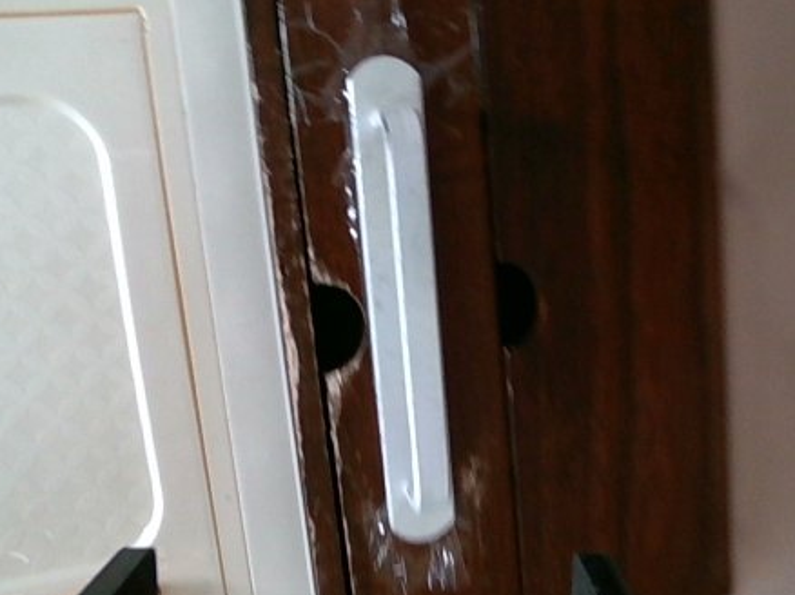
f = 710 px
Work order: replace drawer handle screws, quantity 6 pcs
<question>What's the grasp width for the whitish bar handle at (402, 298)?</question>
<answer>about 1.2 inches</answer>
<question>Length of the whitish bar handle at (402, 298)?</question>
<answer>about 8.5 inches</answer>
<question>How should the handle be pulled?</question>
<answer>Gently, with a steady grip</answer>
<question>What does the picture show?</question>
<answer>A sideways view of dark brown wooden furniture with a whitish handle and dark cutouts, beside a white panel with a raised border.</answer>
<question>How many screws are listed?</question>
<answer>The work order lists 6 pcs.</answer>
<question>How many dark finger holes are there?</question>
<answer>Two</answer>
